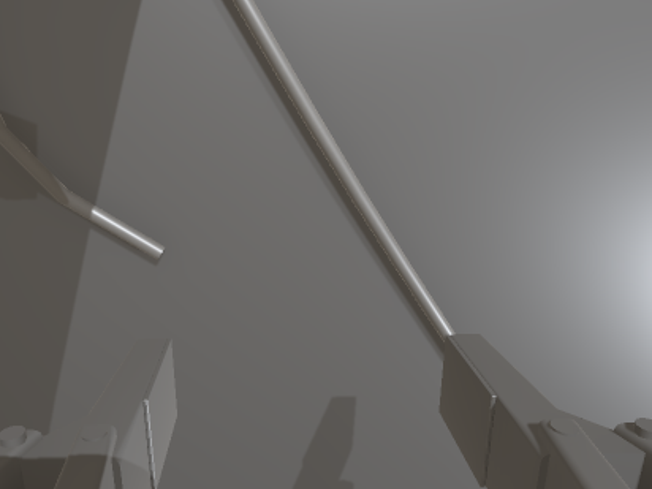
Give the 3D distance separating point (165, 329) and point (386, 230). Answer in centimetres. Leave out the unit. 9.1
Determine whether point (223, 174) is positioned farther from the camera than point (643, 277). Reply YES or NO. NO
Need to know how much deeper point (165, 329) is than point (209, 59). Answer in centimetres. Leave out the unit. 2.9
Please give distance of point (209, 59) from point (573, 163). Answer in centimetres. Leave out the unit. 12.8
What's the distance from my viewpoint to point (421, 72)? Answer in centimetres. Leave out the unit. 17.9
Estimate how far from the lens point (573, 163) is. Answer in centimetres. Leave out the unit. 19.7
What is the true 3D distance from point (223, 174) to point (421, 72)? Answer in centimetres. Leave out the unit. 7.3
